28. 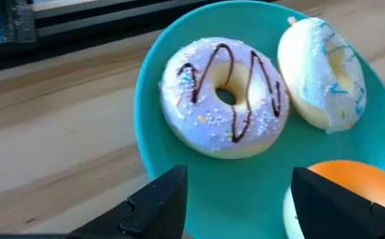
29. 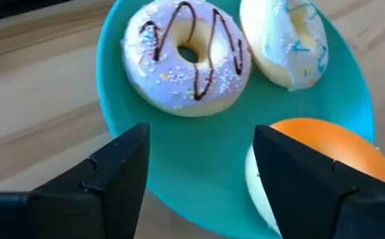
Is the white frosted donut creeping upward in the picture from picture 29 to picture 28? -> no
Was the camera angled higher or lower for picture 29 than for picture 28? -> lower
